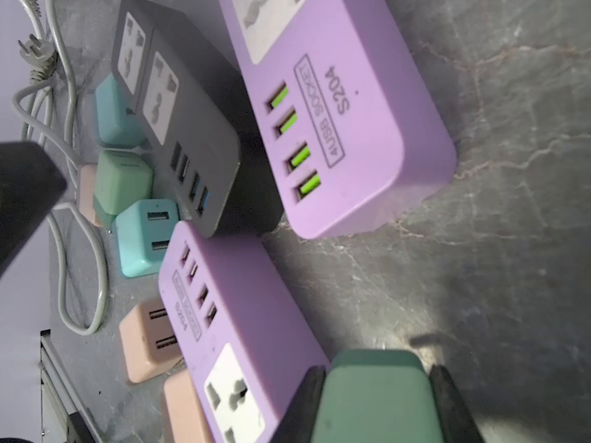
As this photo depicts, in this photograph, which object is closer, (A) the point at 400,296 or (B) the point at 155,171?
(A) the point at 400,296

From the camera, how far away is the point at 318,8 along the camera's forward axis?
0.097 m

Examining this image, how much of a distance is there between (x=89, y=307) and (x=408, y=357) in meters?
0.446

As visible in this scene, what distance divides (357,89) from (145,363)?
21.7cm

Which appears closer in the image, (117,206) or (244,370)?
(244,370)

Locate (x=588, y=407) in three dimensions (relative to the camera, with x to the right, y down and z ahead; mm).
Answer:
(74, 45, 76)

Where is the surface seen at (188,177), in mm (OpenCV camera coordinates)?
(-46, -19, 169)

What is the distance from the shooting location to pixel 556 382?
81mm

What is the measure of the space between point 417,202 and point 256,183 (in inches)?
2.72

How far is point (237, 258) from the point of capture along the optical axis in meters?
0.169

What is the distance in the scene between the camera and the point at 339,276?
0.464ft

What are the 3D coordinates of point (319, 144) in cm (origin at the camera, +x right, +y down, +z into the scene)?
(0.8, -2.1, 10.0)

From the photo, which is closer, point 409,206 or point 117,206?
point 409,206

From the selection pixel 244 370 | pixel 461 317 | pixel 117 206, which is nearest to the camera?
pixel 461 317

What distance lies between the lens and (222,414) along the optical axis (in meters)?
0.157

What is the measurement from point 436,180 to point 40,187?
0.111 metres

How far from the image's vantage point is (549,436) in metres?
0.084

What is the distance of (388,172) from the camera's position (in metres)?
0.082

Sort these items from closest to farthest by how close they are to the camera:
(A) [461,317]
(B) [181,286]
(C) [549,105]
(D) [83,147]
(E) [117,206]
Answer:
1. (C) [549,105]
2. (A) [461,317]
3. (B) [181,286]
4. (E) [117,206]
5. (D) [83,147]

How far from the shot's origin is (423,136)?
0.284 feet

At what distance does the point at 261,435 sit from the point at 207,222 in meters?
0.080

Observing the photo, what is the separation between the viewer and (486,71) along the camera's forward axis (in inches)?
3.45

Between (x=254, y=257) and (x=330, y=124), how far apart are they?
9.2cm
